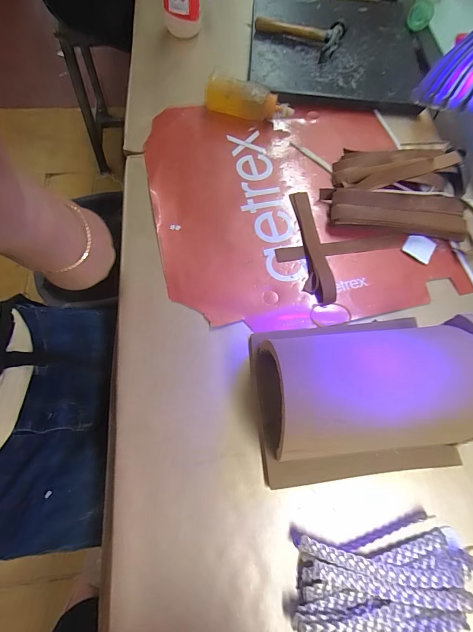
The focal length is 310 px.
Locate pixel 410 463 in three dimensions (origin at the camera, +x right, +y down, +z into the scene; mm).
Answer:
(184, 154, 339)

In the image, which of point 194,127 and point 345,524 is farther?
point 194,127

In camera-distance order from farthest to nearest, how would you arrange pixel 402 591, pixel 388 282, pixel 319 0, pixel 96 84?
pixel 96 84 → pixel 319 0 → pixel 388 282 → pixel 402 591

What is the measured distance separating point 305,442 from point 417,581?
15.0 cm

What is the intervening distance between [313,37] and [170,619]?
2.684ft

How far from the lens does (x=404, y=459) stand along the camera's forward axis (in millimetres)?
339

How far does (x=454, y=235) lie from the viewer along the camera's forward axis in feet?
1.376

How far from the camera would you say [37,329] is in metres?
0.445

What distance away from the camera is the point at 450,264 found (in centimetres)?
42.3

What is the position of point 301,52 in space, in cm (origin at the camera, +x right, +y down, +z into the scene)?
(11.6, -47.1, 52.1)

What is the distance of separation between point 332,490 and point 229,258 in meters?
0.289

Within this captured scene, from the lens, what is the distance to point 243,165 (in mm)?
462

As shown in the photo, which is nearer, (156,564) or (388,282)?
(156,564)

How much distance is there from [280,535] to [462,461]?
0.209 meters

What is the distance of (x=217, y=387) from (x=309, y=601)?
0.675ft

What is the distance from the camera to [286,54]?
520 mm

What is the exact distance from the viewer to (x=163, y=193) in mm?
448

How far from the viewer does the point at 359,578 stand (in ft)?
1.000

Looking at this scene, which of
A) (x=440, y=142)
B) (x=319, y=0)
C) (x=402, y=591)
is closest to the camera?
(x=402, y=591)

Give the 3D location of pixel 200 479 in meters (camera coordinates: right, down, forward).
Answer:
(-0.036, 0.165, 0.337)

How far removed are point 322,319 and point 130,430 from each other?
25.5cm

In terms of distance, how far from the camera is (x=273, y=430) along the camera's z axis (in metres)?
0.337

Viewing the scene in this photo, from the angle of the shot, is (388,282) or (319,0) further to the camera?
(319,0)
